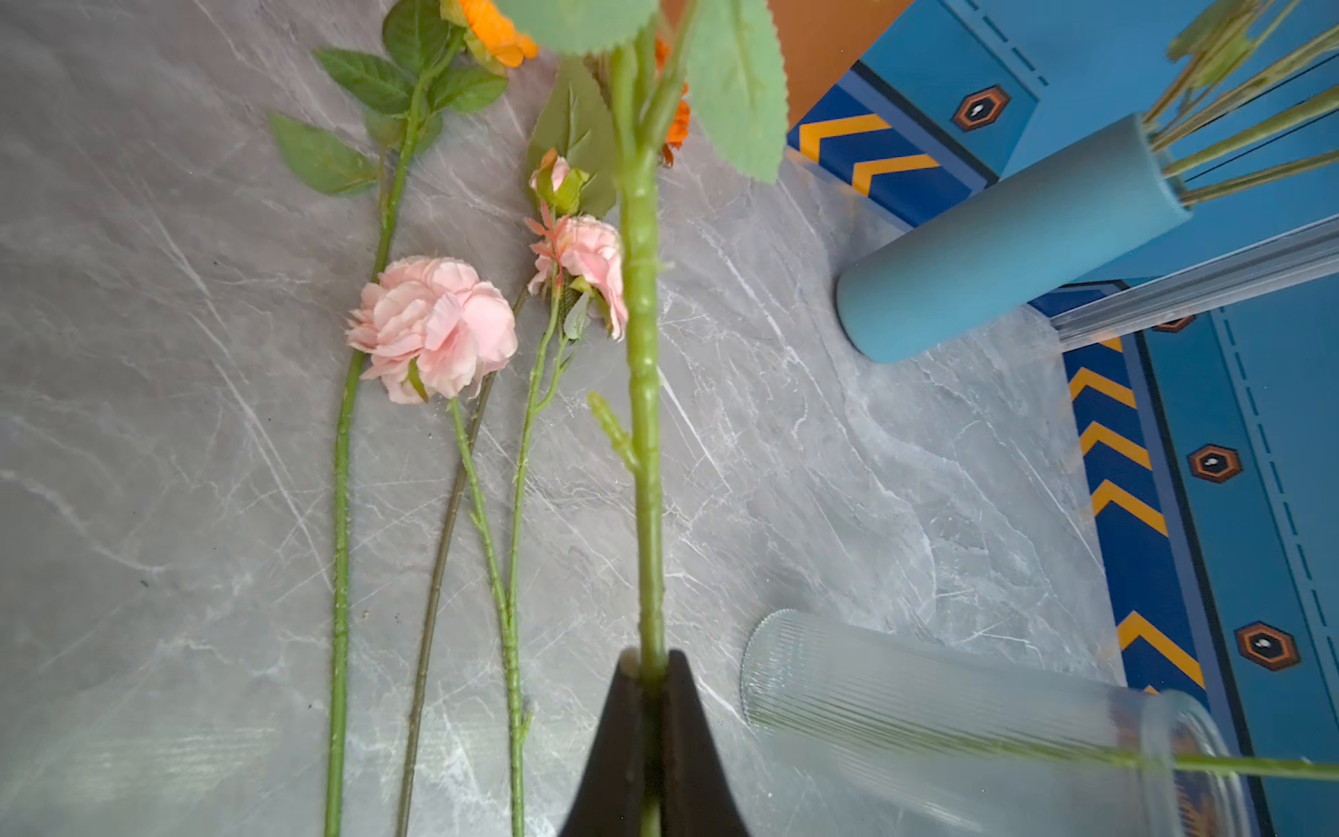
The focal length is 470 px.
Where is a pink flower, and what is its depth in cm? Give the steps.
Position in the image: (434, 318)
Edge pixels: (371, 361), (494, 287)
Size in pixels = √((494 − 371)² + (361 − 287)²) = 144 px
Real size ≈ 6.6 cm
Depth = focal length × real size / size in pixels = 470 × 6.6 / 144 = 21.5 cm
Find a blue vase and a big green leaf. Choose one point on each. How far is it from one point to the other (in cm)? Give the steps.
Blue vase: at (1085, 204), depth ≈ 29.6 cm
Big green leaf: at (323, 161), depth ≈ 25.3 cm
Offset in the image plane ≈ 45.2 cm
Depth offset = 29.6 − 25.3 = 4.3 cm
Distance = √(offset in the image plane² + depth offset²) = √(45.2² + 4.3²) = 45.4 cm
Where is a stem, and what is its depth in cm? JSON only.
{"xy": [457, 489], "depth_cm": 25.0}
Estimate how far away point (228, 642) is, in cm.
19.7
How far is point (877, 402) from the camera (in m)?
0.449
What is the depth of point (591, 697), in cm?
26.2
